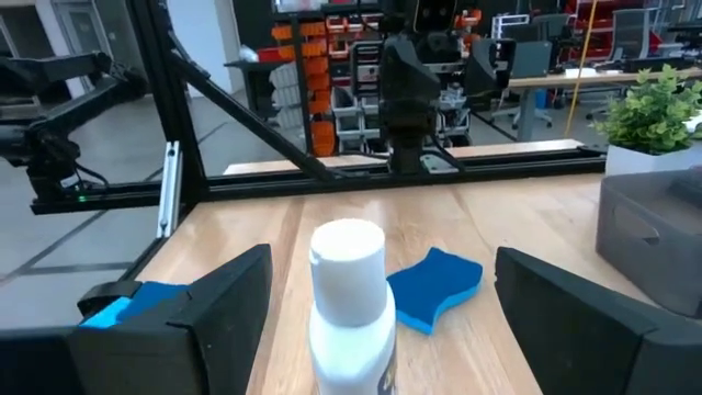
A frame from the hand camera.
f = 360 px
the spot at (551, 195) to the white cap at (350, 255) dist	0.513 m
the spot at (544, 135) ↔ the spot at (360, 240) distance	3.728 m
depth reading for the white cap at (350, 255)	0.112 m
